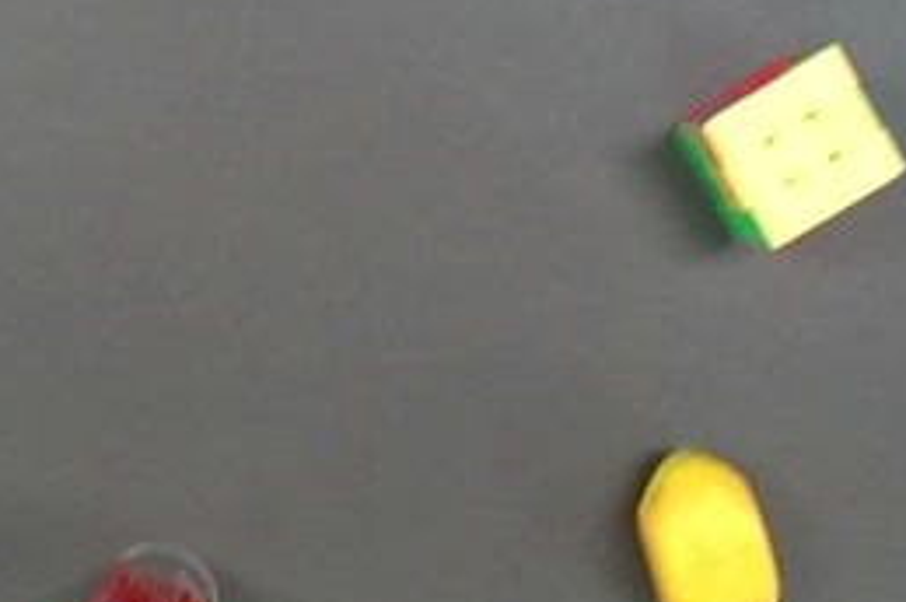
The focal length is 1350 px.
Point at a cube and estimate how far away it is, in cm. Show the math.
Position in the image: (781, 148)
Opposite edges: (713, 194), (869, 101)
Size in pixels = sqrt((869 - 713)^2 + (194 - 101)^2) = 182 px
True size: about 6.6 cm
Distance = focal length * true size / size in pixels = 1350 * 6.6 / 182 = 49.0 cm
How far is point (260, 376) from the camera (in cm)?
59.3
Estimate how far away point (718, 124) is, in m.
0.51
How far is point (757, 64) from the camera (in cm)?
56.2
